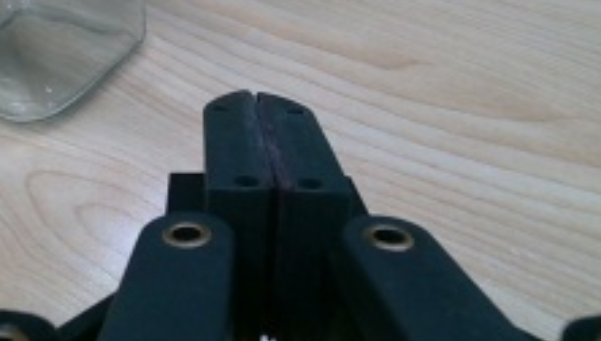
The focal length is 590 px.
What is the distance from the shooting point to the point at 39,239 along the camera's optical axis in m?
0.155

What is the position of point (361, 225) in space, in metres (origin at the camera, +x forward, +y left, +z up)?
(0.079, -0.007, -0.007)

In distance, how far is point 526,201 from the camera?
0.187 meters

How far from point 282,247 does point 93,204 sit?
10.2cm

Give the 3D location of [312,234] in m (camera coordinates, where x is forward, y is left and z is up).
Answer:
(0.081, -0.001, -0.008)

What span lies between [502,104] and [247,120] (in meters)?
0.145

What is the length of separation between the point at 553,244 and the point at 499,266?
0.062 feet

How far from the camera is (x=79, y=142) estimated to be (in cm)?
18.2

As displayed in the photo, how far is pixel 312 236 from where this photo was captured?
0.266 feet

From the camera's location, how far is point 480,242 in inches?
6.88

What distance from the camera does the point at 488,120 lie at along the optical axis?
0.212 metres

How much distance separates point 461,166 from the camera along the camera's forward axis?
0.195 metres

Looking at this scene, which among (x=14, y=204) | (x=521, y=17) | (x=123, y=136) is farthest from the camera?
(x=521, y=17)

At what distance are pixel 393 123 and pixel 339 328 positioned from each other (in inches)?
5.26

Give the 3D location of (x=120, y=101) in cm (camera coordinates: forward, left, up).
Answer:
(19.8, 6.3, 2.4)

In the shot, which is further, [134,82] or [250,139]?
[134,82]

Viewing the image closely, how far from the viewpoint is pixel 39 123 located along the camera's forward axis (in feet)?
0.611

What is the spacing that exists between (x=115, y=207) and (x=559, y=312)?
120 mm

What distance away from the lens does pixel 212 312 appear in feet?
0.199

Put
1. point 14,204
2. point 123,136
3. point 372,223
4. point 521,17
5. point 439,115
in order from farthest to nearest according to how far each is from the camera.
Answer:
point 521,17, point 439,115, point 123,136, point 14,204, point 372,223

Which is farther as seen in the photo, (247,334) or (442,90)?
(442,90)

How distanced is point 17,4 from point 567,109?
18.6 centimetres

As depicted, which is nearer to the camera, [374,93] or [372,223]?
[372,223]
